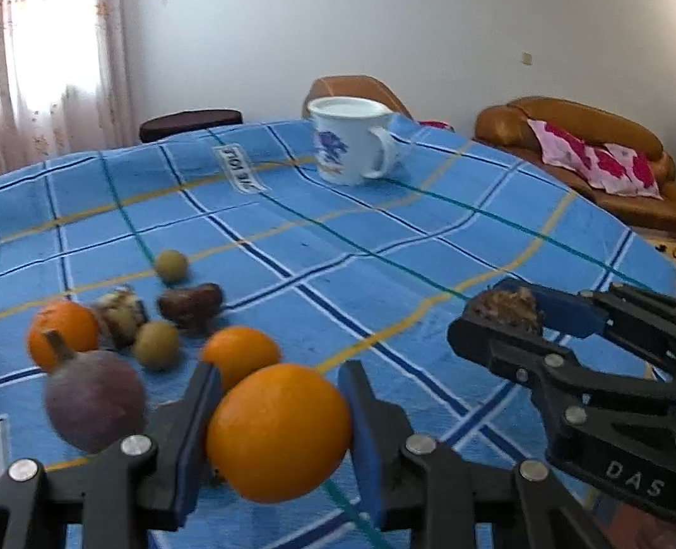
<question>How far away from the viewer does the point at [159, 269] sit, in cm? No need to be exact.</question>
<answer>About 26 cm.</answer>
<question>distance camera the point at [59, 456]
(in cm) No need to be exact.</question>
<answer>About 13 cm.</answer>
<question>Where along the depth axis is the point at [428, 252], counting from the camera, in cm? No need to be exact.</question>
<answer>About 33 cm.</answer>
<question>Is the point at [287, 34] in excess of 400 cm from the lens? Answer yes or no.</question>
<answer>No.</answer>
<question>Which has more distance from the camera: the point at [490, 489] or the point at [268, 93]?</question>
<answer>The point at [268, 93].</answer>
<question>How far are the point at [287, 34] and the point at [59, 456] from each other, in cm? No need to be exact.</question>
<answer>About 256 cm.</answer>
<question>Estimate the camera's range to the point at [225, 16]. (in cm) No need to be exact.</question>
<answer>About 198 cm.</answer>
<question>How far would I have to move to get from the point at [225, 16] to the point at [159, 269] in a straight line, in cm? No need to be exact.</question>
<answer>About 244 cm.</answer>
